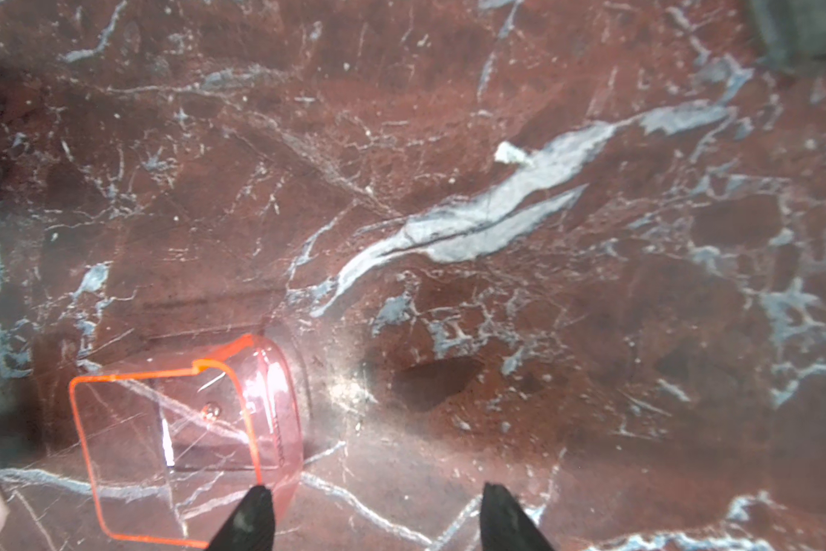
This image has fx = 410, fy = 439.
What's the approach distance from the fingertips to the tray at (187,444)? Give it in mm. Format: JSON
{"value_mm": 48}
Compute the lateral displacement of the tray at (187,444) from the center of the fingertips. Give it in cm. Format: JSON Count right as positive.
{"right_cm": -7.2}
